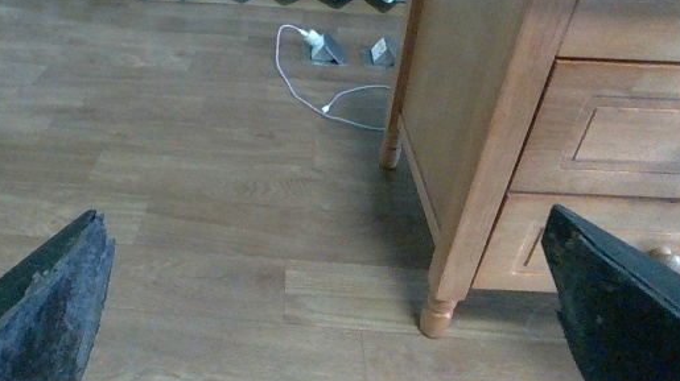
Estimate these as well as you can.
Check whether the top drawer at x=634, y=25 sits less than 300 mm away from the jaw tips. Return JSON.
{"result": false}
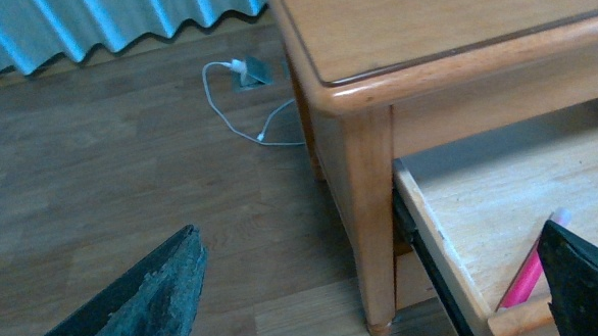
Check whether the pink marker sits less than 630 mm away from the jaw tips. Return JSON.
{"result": true}
